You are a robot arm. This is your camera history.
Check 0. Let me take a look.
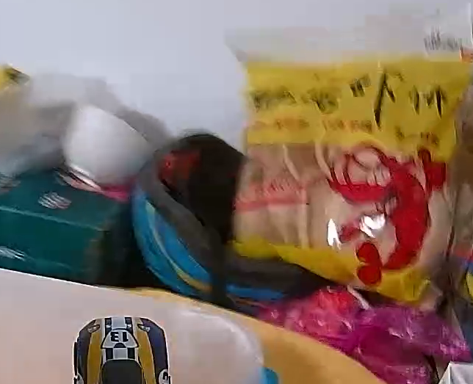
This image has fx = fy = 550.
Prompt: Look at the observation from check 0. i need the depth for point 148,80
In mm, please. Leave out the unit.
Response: 651

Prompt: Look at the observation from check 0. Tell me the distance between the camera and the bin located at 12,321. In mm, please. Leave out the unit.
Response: 329

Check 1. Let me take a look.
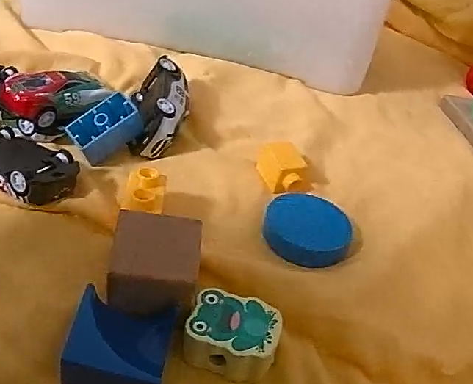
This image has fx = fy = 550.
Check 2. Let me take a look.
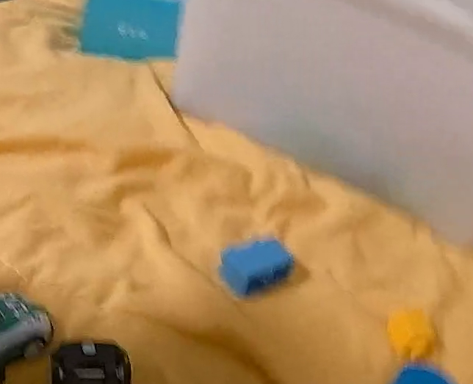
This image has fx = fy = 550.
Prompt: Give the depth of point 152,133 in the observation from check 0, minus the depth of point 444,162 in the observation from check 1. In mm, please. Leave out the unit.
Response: 354

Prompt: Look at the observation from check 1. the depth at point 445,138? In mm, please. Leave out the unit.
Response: 327

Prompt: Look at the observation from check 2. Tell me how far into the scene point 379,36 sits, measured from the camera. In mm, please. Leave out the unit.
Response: 294

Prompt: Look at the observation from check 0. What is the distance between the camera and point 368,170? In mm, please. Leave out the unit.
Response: 486

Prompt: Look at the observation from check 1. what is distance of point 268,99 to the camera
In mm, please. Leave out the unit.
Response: 319

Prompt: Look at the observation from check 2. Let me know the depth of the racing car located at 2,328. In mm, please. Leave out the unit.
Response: 187

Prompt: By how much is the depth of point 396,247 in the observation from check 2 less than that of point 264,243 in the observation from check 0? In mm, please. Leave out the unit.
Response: 209

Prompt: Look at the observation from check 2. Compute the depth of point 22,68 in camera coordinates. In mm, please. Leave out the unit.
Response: 362

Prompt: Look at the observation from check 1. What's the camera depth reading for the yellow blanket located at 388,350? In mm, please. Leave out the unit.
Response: 188

